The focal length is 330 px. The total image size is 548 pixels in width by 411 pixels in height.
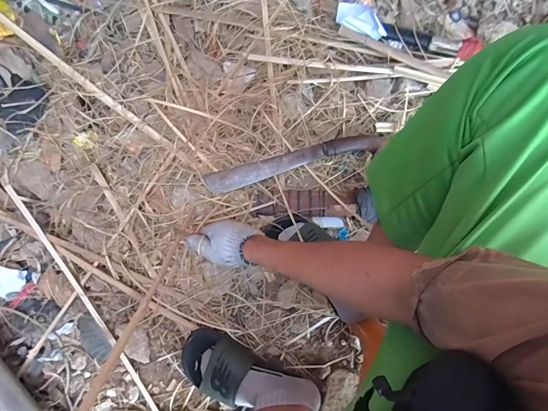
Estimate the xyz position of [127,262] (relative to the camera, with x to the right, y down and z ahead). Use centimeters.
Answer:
(-30.9, 12.0, 70.6)

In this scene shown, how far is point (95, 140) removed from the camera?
74.7 cm

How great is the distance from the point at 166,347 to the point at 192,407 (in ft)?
0.442

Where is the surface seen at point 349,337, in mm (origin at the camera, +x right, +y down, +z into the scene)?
(163, 284, 719)

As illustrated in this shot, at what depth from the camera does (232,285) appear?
28.51 inches

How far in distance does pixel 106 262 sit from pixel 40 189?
228 mm

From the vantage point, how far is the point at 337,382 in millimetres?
688

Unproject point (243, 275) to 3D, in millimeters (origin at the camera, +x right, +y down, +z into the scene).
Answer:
(-67, 152, 728)

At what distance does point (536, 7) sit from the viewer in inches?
33.00

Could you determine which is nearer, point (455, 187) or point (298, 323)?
point (455, 187)

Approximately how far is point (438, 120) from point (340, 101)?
355 millimetres

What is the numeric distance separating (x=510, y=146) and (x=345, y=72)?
19.64 inches

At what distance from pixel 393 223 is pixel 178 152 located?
1.524 feet

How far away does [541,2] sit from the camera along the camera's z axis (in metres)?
0.833

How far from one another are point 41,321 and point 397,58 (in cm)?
97.5

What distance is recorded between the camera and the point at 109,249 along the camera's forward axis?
696 mm

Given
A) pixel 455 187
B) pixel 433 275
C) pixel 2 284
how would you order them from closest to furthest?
pixel 433 275
pixel 455 187
pixel 2 284

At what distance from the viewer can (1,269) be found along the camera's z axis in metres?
0.686

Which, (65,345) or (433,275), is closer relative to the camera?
(433,275)

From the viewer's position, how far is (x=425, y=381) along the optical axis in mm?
241

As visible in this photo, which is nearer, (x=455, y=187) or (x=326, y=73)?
(x=455, y=187)

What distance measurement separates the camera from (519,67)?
0.341 meters

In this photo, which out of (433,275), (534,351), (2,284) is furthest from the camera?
(2,284)
